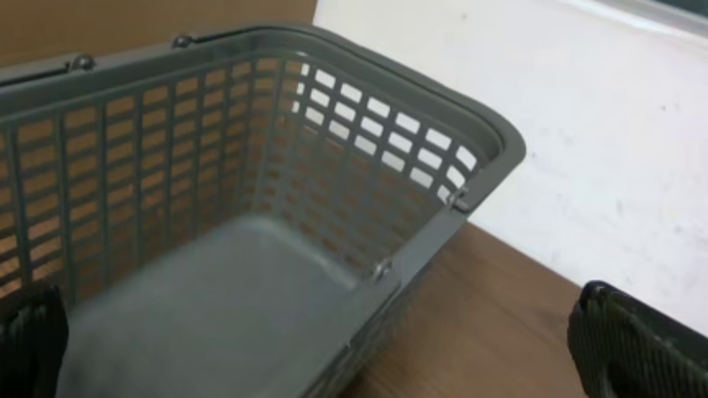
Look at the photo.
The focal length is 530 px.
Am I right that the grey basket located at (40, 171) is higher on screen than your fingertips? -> yes
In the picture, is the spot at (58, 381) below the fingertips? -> yes
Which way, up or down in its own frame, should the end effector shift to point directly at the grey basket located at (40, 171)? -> down
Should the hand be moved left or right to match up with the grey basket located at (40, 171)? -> left
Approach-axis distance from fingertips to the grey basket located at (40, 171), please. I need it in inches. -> 10.8
